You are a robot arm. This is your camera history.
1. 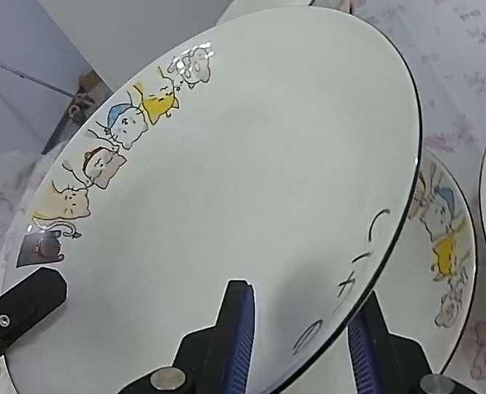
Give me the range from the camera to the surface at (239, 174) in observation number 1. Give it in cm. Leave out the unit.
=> 19.2
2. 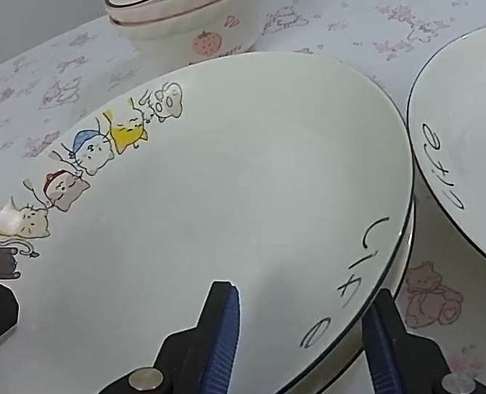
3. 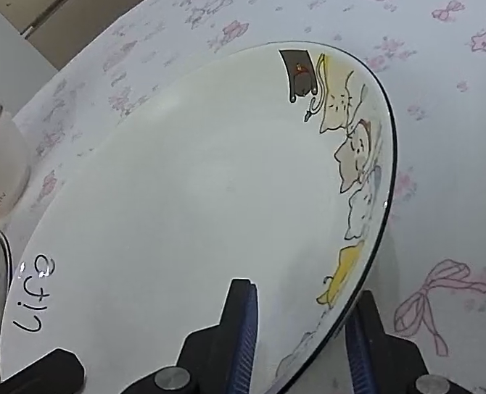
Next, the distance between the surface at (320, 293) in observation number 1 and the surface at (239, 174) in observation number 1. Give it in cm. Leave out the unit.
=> 7.4
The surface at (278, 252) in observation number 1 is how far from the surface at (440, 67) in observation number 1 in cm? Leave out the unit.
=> 21.6
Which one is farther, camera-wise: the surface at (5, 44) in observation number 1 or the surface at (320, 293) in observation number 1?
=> surface at (5, 44) in observation number 1
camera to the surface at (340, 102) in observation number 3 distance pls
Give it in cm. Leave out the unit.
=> 16.4
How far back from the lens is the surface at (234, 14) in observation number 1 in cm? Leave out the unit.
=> 34.1
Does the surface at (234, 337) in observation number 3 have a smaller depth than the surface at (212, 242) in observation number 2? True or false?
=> true
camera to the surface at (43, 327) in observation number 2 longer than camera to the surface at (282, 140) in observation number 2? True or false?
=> false
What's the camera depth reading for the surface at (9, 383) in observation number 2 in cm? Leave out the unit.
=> 14.0
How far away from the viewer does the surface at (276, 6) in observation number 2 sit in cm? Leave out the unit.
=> 36.2
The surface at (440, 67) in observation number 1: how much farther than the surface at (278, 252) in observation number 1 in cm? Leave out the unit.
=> 13.1
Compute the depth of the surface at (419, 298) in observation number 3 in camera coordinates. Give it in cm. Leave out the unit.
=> 13.4
